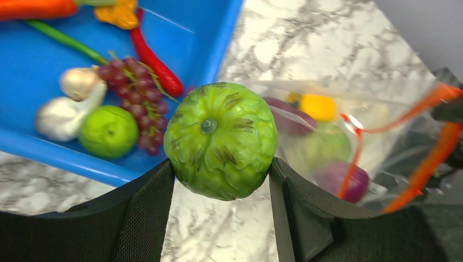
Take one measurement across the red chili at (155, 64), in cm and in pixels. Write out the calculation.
True size ≈ 12.4 cm
Edge pixels: (130, 30), (179, 96)
Apparent size = sqrt((179 - 130)^2 + (96 - 30)^2) = 82 px
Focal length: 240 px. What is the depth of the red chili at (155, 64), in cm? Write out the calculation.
Distance from the camera = focal length * true size / apparent size = 240 * 12.4 / 82 = 36.3 cm
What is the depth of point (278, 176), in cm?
12.0
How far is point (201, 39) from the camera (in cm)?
38.3
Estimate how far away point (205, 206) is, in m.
0.35
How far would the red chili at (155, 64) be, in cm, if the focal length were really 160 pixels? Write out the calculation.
Distance from the camera = focal length * true size / apparent size = 160 * 12.4 / 82 = 24.2 cm
